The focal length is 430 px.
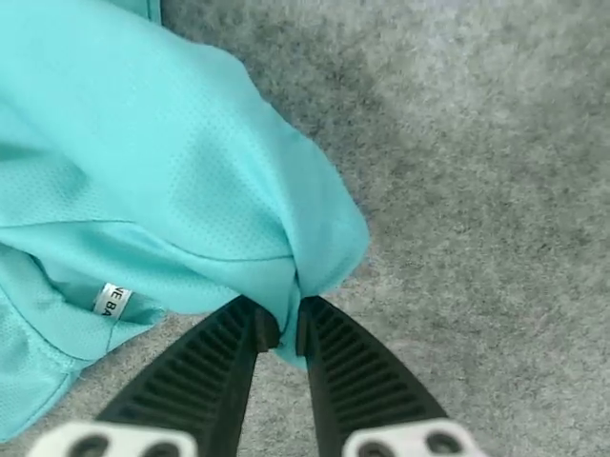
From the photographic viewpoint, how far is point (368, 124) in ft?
0.528

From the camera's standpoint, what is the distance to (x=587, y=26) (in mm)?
151

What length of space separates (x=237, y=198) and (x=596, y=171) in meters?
0.144

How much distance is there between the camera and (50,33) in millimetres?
109

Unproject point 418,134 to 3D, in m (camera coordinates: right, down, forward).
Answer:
(0.040, -0.036, 0.163)

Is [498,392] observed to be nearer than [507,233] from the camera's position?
No

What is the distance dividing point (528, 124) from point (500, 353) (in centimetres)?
10.4

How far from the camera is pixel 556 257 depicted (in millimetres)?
183

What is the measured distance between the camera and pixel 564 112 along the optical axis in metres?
0.162

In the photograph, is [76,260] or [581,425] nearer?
[76,260]

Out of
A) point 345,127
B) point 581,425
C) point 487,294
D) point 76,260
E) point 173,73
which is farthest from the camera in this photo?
point 581,425

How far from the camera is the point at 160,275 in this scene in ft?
0.448

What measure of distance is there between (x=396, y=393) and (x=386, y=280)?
98mm

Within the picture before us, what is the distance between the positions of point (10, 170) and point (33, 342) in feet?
0.212

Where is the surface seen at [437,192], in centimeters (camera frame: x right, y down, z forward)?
(4.9, -1.4, 17.2)

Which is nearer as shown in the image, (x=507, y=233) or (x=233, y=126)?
(x=233, y=126)

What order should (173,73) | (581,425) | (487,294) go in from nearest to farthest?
(173,73), (487,294), (581,425)

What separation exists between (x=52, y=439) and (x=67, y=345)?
3.87 inches

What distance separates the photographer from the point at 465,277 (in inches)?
7.30

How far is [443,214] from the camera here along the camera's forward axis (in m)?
0.175

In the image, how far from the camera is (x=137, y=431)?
0.074 metres

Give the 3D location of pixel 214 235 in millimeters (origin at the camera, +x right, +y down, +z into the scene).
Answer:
(-28, 2, 118)

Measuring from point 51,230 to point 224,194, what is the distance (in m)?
0.060
